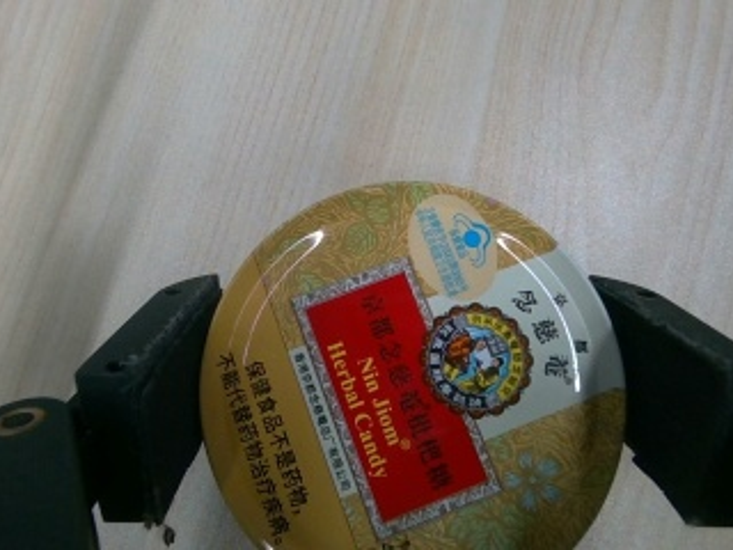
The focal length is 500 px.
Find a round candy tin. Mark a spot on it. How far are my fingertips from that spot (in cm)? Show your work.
Where the fingertips would meet: at (399, 308), depth ≈ 11.4 cm
Round candy tin: at (413, 390), depth ≈ 8.1 cm
Ahead = object depth - fingertip depth = 8.1 - 11.4 = -3.3 cm
Right of the fingertips ≈ 0.0 cm
Down from the fingertips ≈ 1.1 cm
Straight-line distance = √(ahead² + right² + down²) = √((-3.3)² + 0.0² + 1.1²) = 3.5 cm
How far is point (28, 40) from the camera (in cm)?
12.2
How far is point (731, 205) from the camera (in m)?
0.113
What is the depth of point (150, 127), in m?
0.117
